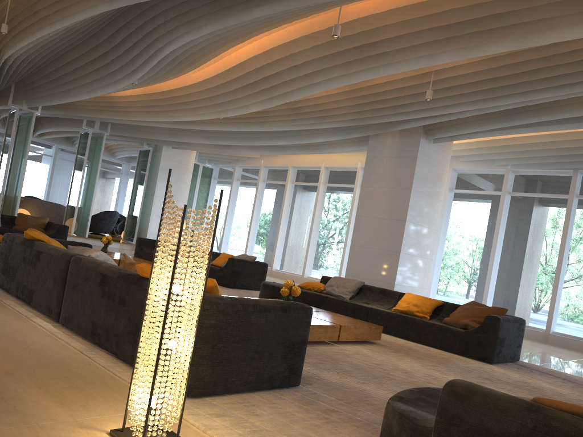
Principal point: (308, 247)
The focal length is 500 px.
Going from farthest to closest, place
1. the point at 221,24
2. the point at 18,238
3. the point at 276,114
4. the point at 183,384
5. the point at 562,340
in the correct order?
the point at 276,114 > the point at 562,340 > the point at 221,24 > the point at 18,238 > the point at 183,384

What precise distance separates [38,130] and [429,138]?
15.3 m

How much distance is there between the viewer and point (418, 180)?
32.4ft

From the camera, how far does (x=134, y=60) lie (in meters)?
9.01

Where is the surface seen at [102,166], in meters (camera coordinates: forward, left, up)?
(22.68, 9.29, 3.65)

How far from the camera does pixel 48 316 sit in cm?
423

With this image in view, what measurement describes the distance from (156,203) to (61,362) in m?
13.9

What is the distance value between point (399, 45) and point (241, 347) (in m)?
4.82

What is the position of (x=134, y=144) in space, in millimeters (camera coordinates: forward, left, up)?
(17191, 5955, 3522)

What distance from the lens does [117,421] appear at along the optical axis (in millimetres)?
2375

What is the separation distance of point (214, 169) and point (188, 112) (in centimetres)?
680

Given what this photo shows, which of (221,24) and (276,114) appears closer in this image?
(221,24)

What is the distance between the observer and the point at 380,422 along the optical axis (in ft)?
9.91

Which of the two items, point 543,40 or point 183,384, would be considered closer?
point 183,384

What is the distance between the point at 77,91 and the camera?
456 inches

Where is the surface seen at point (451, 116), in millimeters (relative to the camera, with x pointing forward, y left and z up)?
(8277, -2341, 2153)

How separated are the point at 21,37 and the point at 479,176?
31.1 ft

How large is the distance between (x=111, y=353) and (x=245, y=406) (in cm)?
119

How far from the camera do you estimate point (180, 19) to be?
22.4 feet

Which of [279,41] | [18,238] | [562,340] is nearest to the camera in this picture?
[18,238]

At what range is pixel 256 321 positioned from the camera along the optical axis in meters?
3.08

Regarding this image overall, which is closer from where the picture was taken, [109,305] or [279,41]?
[109,305]

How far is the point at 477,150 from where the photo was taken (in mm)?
11173
